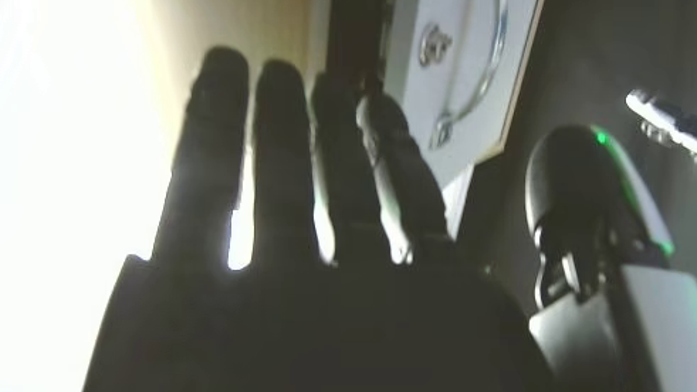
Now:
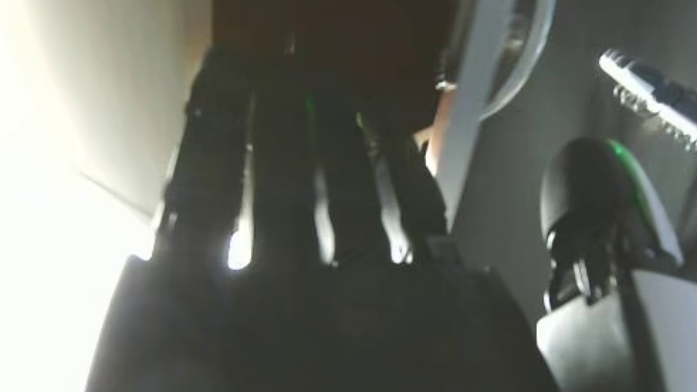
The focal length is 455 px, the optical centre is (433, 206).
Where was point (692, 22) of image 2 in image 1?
out of view
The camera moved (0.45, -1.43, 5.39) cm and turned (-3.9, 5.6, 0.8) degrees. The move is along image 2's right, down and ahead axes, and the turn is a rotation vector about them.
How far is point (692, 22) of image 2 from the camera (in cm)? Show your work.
In image 1: out of view, so can't triangulate
Depth by eye: about 79.8 cm
